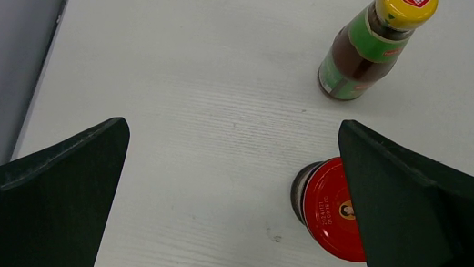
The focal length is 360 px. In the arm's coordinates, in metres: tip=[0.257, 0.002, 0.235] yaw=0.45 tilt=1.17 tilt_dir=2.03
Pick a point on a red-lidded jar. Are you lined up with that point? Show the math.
Red-lidded jar: at (319, 190)
Spot straight below the gripper: (246, 163)
Gap right in the image ~ 0.050 m
Gap up in the image ~ -0.025 m
Image right, in the arm's axes = (cos(yaw), sin(yaw)) = (cos(0.45), sin(0.45)) = (0.900, 0.435)
Image up, in the arm's axes = (-sin(yaw), cos(yaw)) = (-0.435, 0.900)
Move = gap right * image right + gap up * image up = 0.050 * (0.900, 0.435) + (-0.025) * (-0.435, 0.900) = (0.056, -0.001) m
New position = tip + move = (0.257, 0.002) + (0.056, -0.001) = (0.313, 0.001) m
Length of the move = sqrt(0.056**2 + (-0.001)**2) = 0.056 m
Lined up (within 0.02 m)? 0.056 >= 0.02, so no
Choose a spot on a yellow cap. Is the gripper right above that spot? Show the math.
Yellow cap: at (407, 1)
Spot straight below the gripper: (246, 163)
Gap right in the image ~ 0.093 m
Gap up in the image ~ 0.076 m
Image right, in the arm's axes = (cos(yaw), sin(yaw)) = (cos(0.45), sin(0.45)) = (0.900, 0.435)
Image up, in the arm's axes = (-sin(yaw), cos(yaw)) = (-0.435, 0.900)
Move = gap right * image right + gap up * image up = 0.093 * (0.900, 0.435) + 0.076 * (-0.435, 0.900) = (0.051, 0.109) m
New position = tip + move = (0.257, 0.002) + (0.051, 0.109) = (0.308, 0.111) m
Length of the move = sqrt(0.051**2 + 0.109**2) = 0.120 m
Lined up (within 0.02 m)? 0.120 >= 0.02, so no
